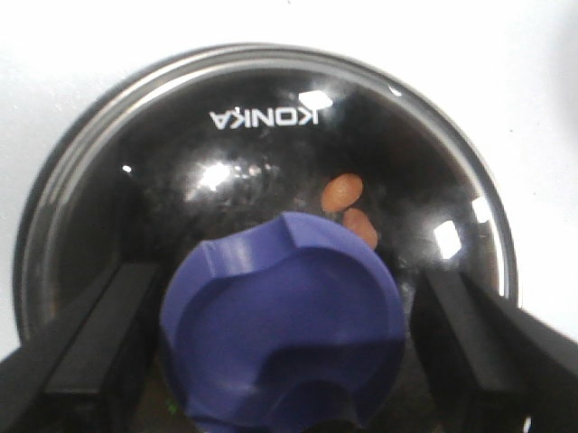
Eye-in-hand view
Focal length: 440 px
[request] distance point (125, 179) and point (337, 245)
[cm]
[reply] Point (125, 179) and point (337, 245) are 9.1 centimetres apart.
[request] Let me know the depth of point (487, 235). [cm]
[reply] In this image, the depth of point (487, 235) is roughly 19.1 centimetres.
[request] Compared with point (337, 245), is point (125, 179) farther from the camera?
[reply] Yes.
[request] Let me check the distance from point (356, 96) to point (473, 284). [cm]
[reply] distance from point (356, 96) to point (473, 284) is roughly 8.5 centimetres
